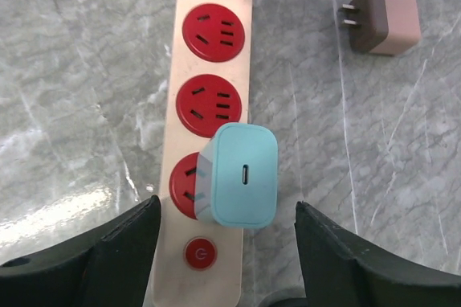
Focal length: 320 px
- Wiping the photo from its left edge toward its right edge, which gets reached sooner, the teal charger plug or the brown-pink adapter?
A) the brown-pink adapter
B) the teal charger plug
- B
- From the camera's view, does putting your hand on the right side of the teal charger plug and pushing move the teal charger plug toward the brown-pink adapter?
A) no
B) yes
- A
- A time-of-flight sensor at the camera times light round trips. Which gives the longer round trip: the brown-pink adapter or the teal charger plug?
A) the brown-pink adapter
B) the teal charger plug
- A
